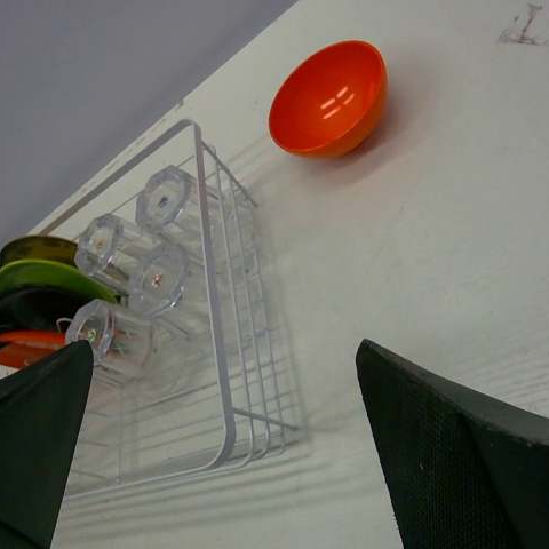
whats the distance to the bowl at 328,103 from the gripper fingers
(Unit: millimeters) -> about 351 millimeters
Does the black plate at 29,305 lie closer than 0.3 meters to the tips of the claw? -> no
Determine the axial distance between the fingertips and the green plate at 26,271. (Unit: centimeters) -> about 23.3 centimeters
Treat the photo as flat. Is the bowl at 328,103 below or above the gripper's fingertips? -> above
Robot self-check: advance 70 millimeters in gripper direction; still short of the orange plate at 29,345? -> yes
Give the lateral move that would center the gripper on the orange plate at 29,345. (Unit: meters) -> 0.204 meters left
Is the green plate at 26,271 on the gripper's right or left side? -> left
